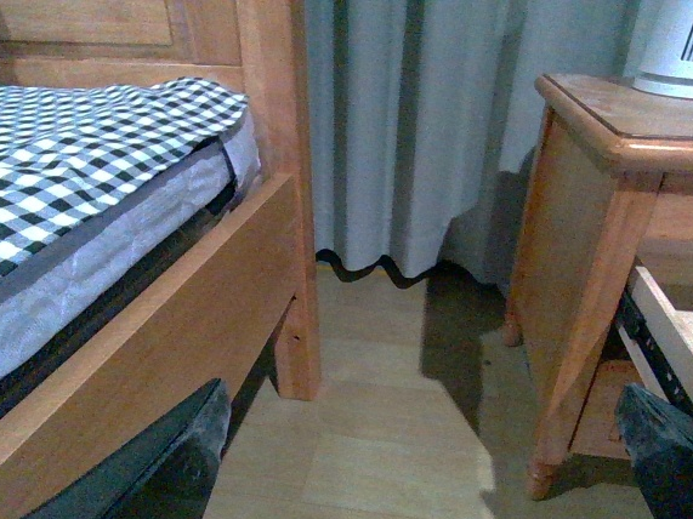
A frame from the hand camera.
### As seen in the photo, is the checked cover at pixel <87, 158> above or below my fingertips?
above

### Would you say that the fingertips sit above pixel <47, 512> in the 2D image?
yes

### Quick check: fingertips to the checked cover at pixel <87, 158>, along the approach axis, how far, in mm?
about 243 mm

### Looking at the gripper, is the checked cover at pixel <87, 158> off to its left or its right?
left

